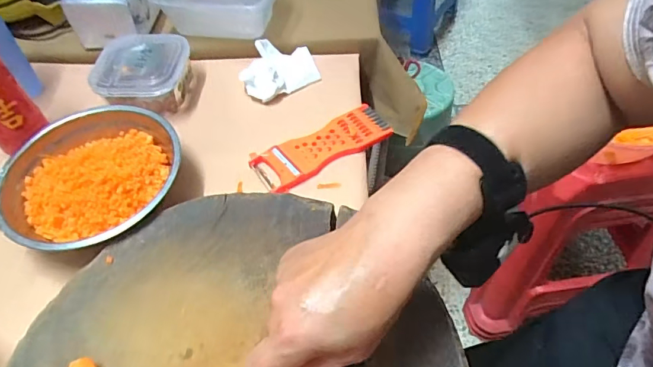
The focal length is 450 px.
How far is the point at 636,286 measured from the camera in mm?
412

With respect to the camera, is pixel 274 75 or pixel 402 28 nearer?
pixel 274 75

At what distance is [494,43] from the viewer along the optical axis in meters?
1.875

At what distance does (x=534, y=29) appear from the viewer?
1.930 metres

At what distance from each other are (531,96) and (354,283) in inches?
6.53

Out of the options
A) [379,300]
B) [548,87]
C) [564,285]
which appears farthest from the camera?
[564,285]

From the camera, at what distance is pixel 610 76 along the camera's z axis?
0.311m

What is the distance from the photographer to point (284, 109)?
0.598 metres

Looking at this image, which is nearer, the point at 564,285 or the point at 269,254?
the point at 269,254

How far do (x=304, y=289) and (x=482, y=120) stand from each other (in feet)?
0.527

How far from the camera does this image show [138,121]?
518mm

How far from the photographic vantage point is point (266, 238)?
0.420 m

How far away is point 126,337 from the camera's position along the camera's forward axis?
373 mm

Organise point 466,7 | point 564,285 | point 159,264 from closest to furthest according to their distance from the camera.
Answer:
point 159,264, point 564,285, point 466,7

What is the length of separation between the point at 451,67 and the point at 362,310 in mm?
1714

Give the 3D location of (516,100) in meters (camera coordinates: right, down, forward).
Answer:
(0.123, -0.054, 0.294)

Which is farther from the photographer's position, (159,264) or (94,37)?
(94,37)

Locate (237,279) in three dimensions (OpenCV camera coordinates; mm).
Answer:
(-79, 85, 400)

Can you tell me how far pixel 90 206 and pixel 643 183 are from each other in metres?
0.808

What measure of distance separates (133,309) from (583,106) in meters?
0.380

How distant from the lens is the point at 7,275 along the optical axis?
1.668 ft

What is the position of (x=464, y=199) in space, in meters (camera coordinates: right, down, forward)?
(0.083, 0.010, 0.275)

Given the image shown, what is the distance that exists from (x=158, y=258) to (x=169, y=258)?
0.010 meters
